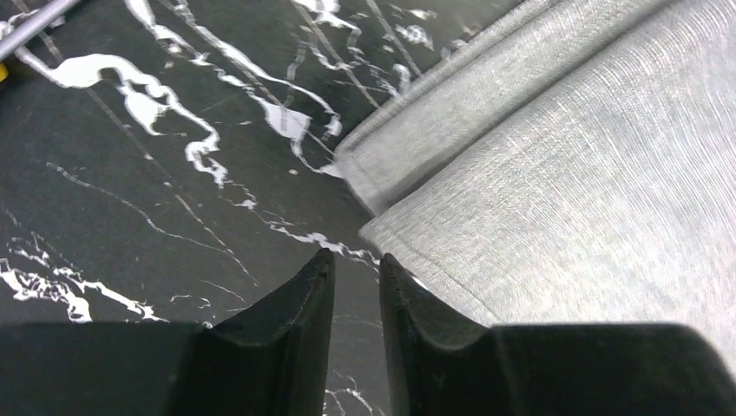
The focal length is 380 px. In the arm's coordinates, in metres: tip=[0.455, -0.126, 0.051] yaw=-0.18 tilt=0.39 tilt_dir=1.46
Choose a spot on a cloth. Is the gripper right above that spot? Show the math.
Cloth: pixel (548, 36)
Where the gripper would land: (358, 214)
Offset right in the picture: about 0.068 m
Offset up in the picture: about 0.078 m
Picture right, in the arm's axes = (cos(yaw), sin(yaw)) = (cos(-0.18), sin(-0.18)) = (0.984, -0.179)
Picture up, in the arm's axes = (-sin(yaw), cos(yaw)) = (0.179, 0.984)
Move = offset right * picture right + offset up * picture up = 0.068 * (0.984, -0.179) + 0.078 * (0.179, 0.984) = (0.081, 0.065) m
Target = tip + move = (0.455, -0.126) + (0.081, 0.065) = (0.536, -0.061) m
Length of the move = sqrt(0.081^2 + 0.065^2) = 0.104 m
Lined up (within 0.02 m)? 0.104 >= 0.02, so no
